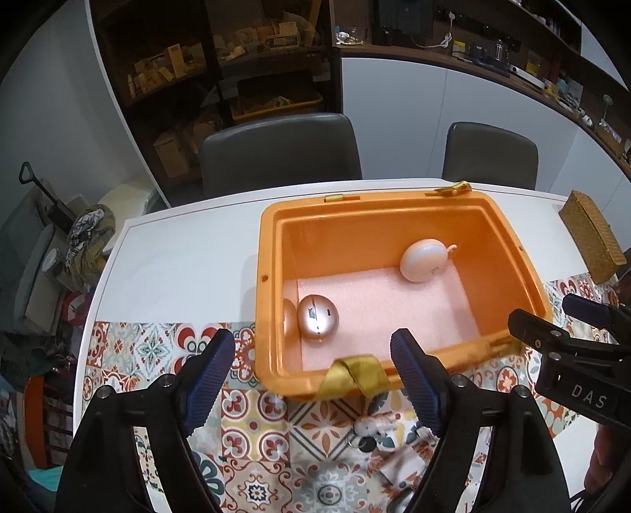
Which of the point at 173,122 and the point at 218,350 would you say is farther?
the point at 173,122

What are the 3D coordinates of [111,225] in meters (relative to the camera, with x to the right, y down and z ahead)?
(-0.988, -0.211, 0.870)

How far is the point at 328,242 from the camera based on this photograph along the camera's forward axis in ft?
0.963

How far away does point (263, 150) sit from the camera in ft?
1.645

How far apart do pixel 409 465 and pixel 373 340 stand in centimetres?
17.5

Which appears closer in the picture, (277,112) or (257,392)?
(257,392)

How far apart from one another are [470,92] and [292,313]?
1018 mm

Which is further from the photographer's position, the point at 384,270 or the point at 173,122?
the point at 173,122

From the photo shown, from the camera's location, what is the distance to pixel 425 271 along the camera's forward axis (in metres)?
0.302

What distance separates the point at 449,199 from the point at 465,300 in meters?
0.159

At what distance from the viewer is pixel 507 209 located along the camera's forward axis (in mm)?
431

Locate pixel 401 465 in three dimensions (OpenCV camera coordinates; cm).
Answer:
(10.2, 22.5, 19.7)

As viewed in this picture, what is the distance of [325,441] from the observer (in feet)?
0.796

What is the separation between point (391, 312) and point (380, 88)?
739 millimetres

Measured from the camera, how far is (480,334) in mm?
278

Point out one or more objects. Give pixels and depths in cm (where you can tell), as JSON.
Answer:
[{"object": "key ring", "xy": [373, 430]}, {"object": "gold strap", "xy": [355, 375], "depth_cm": 15.1}, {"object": "shiny gold egg-shaped gadget", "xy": [318, 321], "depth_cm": 28.9}, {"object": "orange bin", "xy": [509, 237], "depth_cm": 21.4}]

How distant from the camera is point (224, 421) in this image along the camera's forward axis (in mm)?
261

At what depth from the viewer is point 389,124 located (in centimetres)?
74.2
